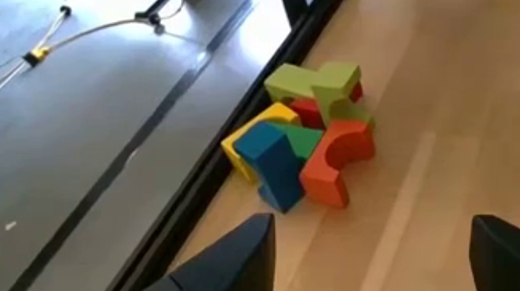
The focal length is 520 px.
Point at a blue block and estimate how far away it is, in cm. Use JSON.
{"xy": [264, 148], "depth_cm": 35.3}
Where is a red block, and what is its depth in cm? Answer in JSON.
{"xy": [345, 147], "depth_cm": 38.9}
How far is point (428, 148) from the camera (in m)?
0.389
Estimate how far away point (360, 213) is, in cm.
36.5
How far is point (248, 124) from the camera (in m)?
0.423
